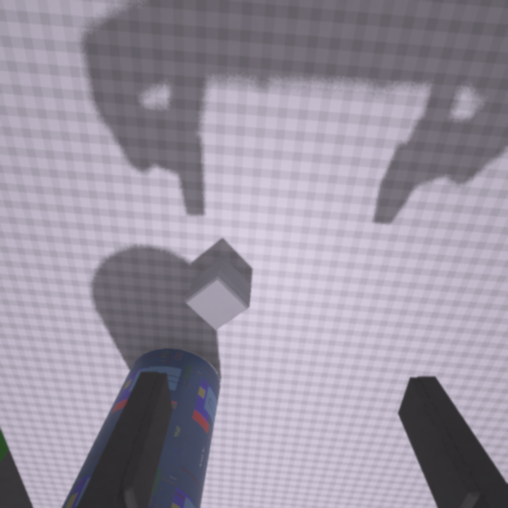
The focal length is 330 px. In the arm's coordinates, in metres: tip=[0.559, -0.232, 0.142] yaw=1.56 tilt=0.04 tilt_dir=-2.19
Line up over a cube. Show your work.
Cube: at (219, 293)
Spot straight below the gripper: (279, 271)
Offset right in the picture ≈ -0.027 m
Offset up in the picture ≈ 0.000 m
Picture right, in the arm's axes = (cos(yaw), sin(yaw)) = (cos(1.56), sin(1.56)) = (0.011, 1.000)
Picture up, in the arm's axes = (-sin(yaw), cos(yaw)) = (-1.000, 0.011)
Move = offset right × picture right + offset up × picture up = -0.027 × (0.011, 1.000) + 0.000 × (-1.000, 0.011) = (0.000, -0.027) m
Target = tip + move = (0.559, -0.232) + (0.000, -0.027) = (0.559, -0.259) m
Length of the move = √(0.000² + (-0.027)²) = 0.027 m
Already lined up (within 0.02 m)? 0.027 ≥ 0.02, so no
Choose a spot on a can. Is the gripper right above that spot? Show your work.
Can: at (182, 433)
Spot straight below the gripper: (279, 271)
Offset right in the picture ≈ -0.040 m
Offset up in the picture ≈ -0.053 m
Picture right, in the arm's axes = (cos(yaw), sin(yaw)) = (cos(1.56), sin(1.56)) = (0.011, 1.000)
Picture up, in the arm's axes = (-sin(yaw), cos(yaw)) = (-1.000, 0.011)
Move = offset right × picture right + offset up × picture up = -0.040 × (0.011, 1.000) + (-0.053) × (-1.000, 0.011) = (0.053, -0.041) m
Target = tip + move = (0.559, -0.232) + (0.053, -0.041) = (0.612, -0.273) m
Length of the move = √(0.053² + (-0.041)²) = 0.067 m
Lined up (within 0.02 m)? 0.067 ≥ 0.02, so no
